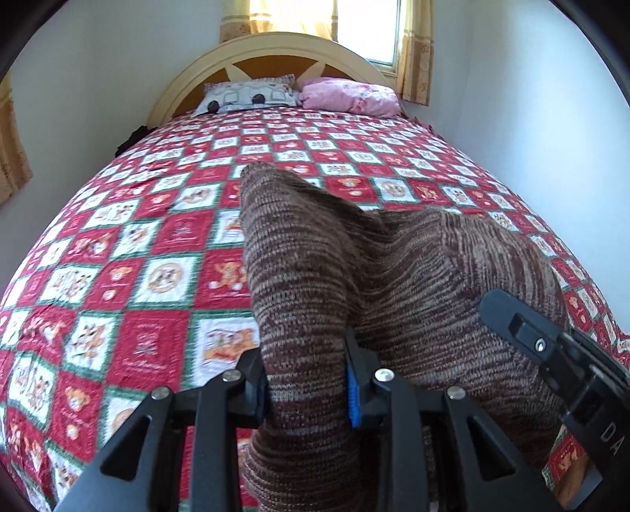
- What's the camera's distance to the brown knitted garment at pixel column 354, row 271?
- About 13.3 centimetres.
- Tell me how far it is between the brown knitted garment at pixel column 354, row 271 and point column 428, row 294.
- About 4.6 centimetres.
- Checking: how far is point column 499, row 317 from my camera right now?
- About 8.5 centimetres.
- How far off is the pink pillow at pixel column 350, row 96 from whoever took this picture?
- About 106.3 centimetres.
